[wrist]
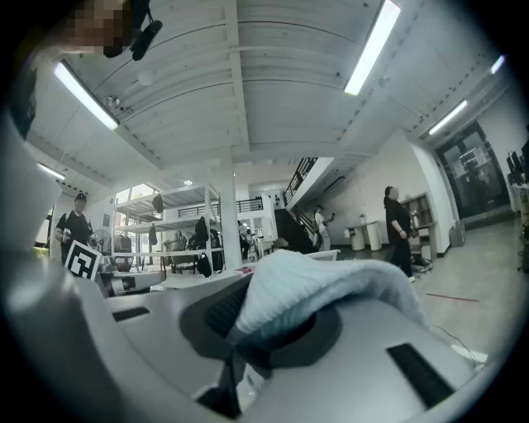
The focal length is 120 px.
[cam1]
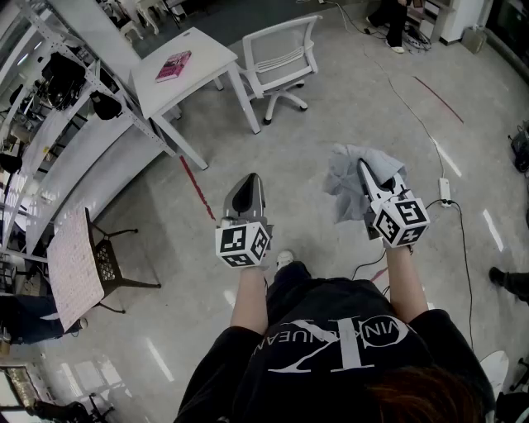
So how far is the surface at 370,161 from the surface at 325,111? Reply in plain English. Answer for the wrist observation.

About 2.25 m.

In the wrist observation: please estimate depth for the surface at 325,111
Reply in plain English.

Estimated at 1.63 m.

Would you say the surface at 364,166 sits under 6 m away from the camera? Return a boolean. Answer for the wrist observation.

True

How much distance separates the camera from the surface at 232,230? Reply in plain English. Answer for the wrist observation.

Depth: 1.85 m.

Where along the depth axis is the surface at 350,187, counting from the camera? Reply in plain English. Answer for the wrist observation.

Close to 3.77 m.

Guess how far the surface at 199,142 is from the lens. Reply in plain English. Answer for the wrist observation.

Roughly 1.95 m.

